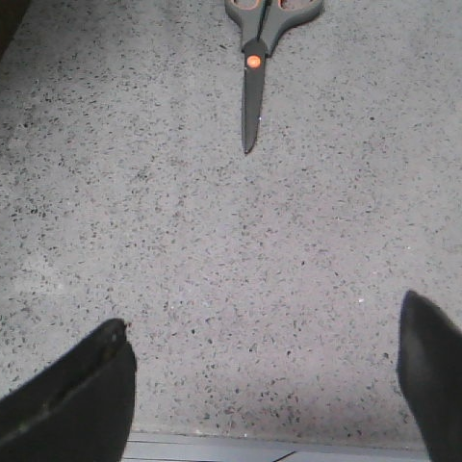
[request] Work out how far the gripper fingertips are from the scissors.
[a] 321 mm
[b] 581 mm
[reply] a
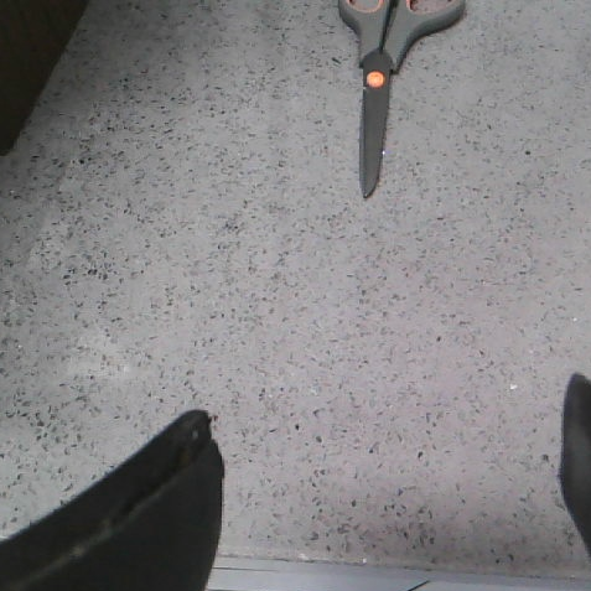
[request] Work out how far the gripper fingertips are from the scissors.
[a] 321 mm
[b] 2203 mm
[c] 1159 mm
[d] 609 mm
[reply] a
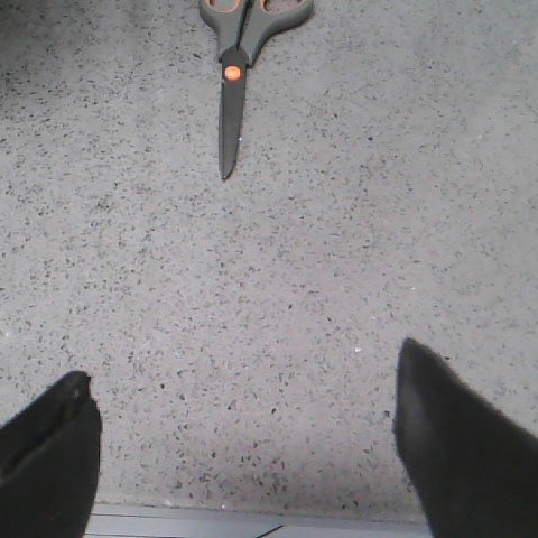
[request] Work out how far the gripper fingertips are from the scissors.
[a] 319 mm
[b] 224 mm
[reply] a
